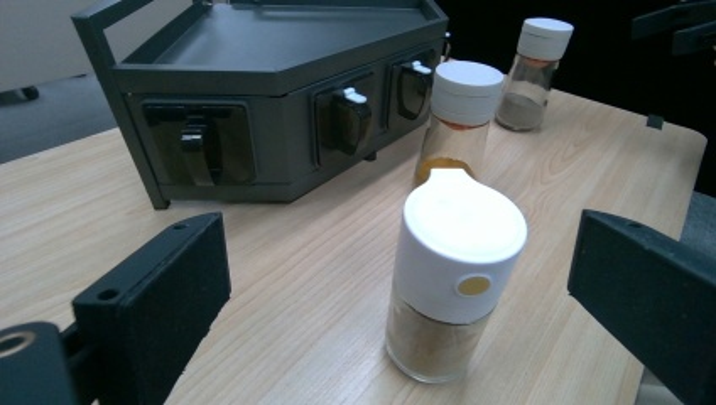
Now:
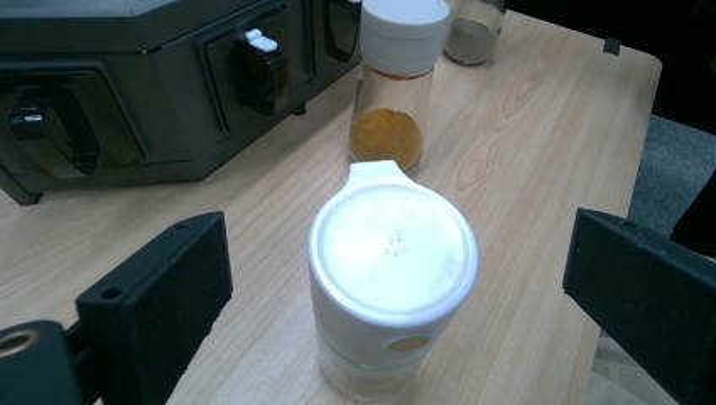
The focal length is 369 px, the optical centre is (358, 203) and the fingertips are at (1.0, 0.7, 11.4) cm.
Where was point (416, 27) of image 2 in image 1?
[477, 88]
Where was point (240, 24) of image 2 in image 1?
[340, 83]
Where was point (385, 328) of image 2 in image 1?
[457, 262]
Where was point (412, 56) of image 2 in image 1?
[473, 110]
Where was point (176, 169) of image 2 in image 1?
[274, 190]
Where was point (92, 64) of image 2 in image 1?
[240, 103]
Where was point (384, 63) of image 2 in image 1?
[450, 114]
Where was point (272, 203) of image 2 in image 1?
[347, 225]
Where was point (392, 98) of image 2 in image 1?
[453, 146]
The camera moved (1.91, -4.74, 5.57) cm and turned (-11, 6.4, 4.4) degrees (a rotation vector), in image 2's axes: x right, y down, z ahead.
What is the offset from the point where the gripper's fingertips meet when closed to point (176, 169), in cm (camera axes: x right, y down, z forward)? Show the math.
In image 1: (274, 190)
Lens distortion: small
Corrected for the turn = (274, 190) rotated by (11, -6.4, -4.4) degrees = (223, 125)
Shift in x = 223 - 176 = 47 px
Pixels from centre = 223 - 358 = -135 px
Depth = (focal length * move right - pixels from centre * move ahead) / shift = (369 * 1.91 - (-135) * 5.57) / 47 = (704.79 - (-751.95)) / 47 = 1456.74 / 47 = 31.0 cm
Right of the camera = (x - centre x) * depth / focal length = (176 - 358) * 31.0 / 369 = -15.3 cm
Down from the camera = (y - centre y) * depth / focal length = (169 - 203) * 31.0 / 369 = -2.9 cm
From the fingertips = (right, down, depth) - fingertips = (-15.3, -2.9, 31.0) - (1.0, 0.7, 11.4) = (-16.3, -3.6, 19.6) cm
Between the fingers? no
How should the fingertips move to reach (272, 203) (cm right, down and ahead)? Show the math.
In image 1: (347, 225)
Lens distortion: small
Corrected for the turn = (347, 225) rotated by (11, -6.4, -4.4) degrees = (304, 156)
Shift in y = 156 - 203 = -47 px
Pixels from centre = 156 - 203 = -47 px
Depth = (focal length * move down - pixels from centre * move ahead) / shift = (369 * (-4.74) - (-47) * 5.57) / (-47) = (-1749.06 - (-261.79)) / (-47) = -1487.27 / (-47) = 31.6 cm
Right of the camera = (x - centre x) * depth / focal length = (272 - 358) * 31.6 / 369 = -7.4 cm
Down from the camera = (y - centre y) * depth / focal length = (203 - 203) * 31.6 / 369 = 0.0 cm
From the fingertips = (right, down, depth) - fingertips = (-7.4, 0.0, 31.6) - (1.0, 0.7, 11.4) = (-8.4, -0.7, 20.2) cm
Between the fingers? no
